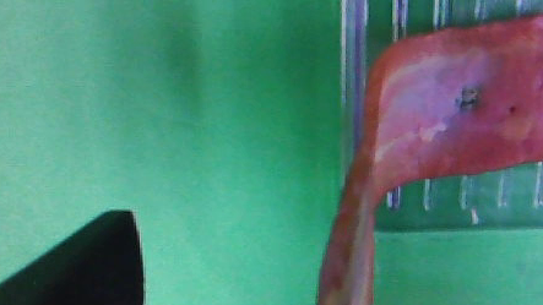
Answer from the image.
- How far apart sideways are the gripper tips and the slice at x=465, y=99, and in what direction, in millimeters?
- 33 millimeters right.
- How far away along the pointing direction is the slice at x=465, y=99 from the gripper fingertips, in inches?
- About 2.1 inches.
